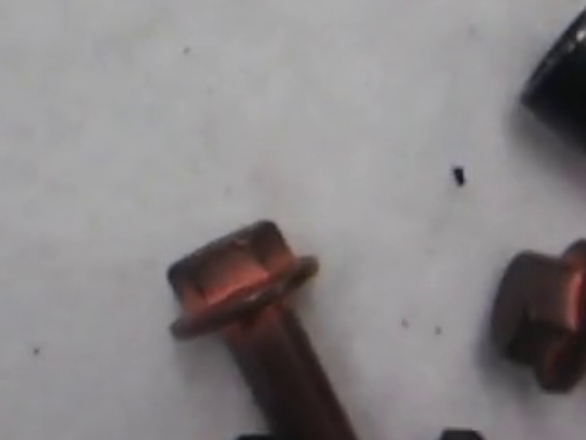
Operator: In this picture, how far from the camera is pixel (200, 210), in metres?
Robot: 0.125 metres.
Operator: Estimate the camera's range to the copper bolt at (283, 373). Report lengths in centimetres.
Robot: 11.3 centimetres.
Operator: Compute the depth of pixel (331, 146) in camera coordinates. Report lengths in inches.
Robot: 4.9 inches.
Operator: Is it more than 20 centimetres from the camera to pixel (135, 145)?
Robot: No.
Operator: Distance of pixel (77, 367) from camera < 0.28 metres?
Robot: Yes.
